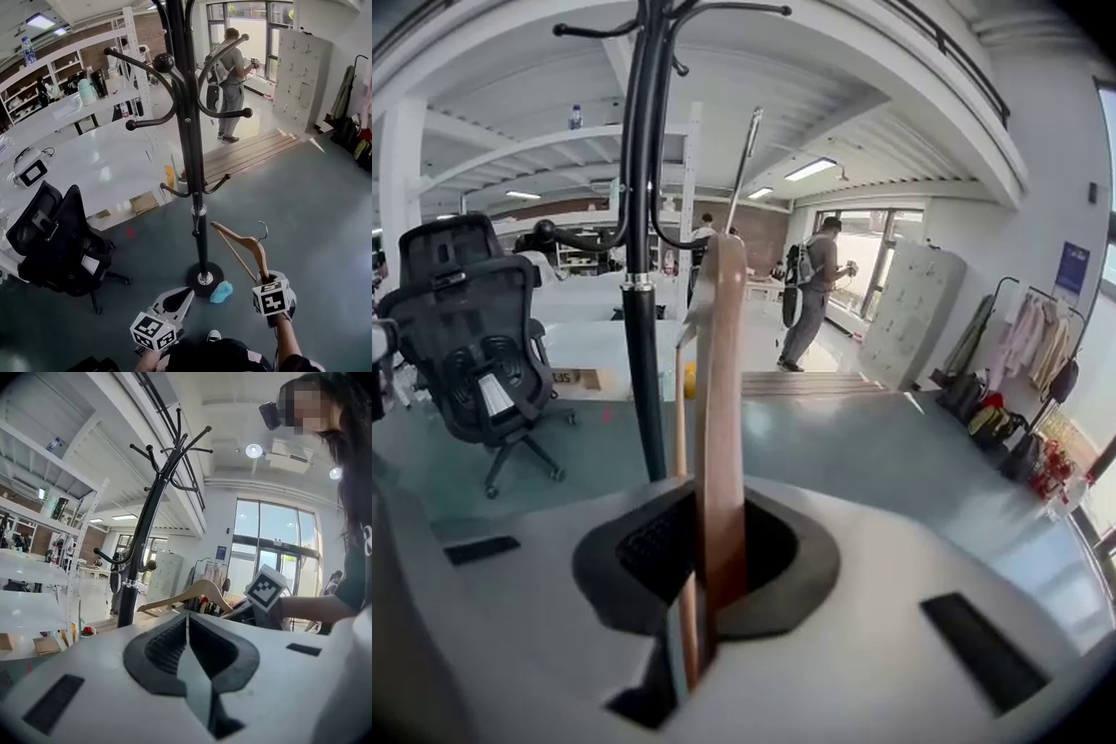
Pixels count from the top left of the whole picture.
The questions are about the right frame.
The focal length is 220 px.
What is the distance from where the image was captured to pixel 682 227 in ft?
3.001

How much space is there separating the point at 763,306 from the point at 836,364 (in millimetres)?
2178

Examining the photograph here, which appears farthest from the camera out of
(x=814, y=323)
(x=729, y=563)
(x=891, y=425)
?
(x=814, y=323)

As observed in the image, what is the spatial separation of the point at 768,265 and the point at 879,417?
5.395 m

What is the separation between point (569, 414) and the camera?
3.568 ft

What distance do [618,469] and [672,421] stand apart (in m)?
0.441

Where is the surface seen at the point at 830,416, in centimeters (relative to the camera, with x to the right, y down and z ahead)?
(70.4, 35.7, 174.3)

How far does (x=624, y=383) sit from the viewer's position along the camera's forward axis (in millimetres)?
1635

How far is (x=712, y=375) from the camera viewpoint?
0.299 feet

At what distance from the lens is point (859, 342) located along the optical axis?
380.0 cm

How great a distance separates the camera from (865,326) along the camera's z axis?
12.175ft

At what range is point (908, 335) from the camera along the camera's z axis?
263.5 centimetres

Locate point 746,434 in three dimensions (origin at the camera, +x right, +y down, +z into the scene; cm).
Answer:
(1.9, 41.5, 141.8)

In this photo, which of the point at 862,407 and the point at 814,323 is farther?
the point at 814,323

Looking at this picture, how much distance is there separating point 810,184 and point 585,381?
214.81 inches

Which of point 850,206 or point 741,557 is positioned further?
point 850,206

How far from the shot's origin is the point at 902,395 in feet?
7.333
